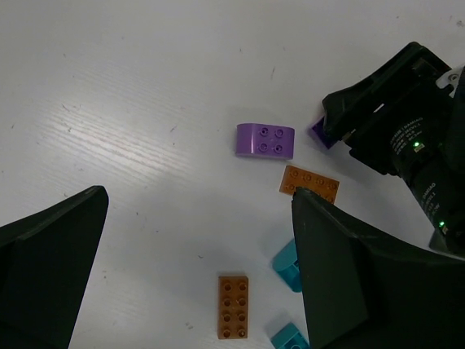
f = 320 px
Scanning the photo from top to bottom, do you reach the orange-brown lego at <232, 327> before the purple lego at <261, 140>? no
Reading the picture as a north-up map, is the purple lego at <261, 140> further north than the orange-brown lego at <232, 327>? yes
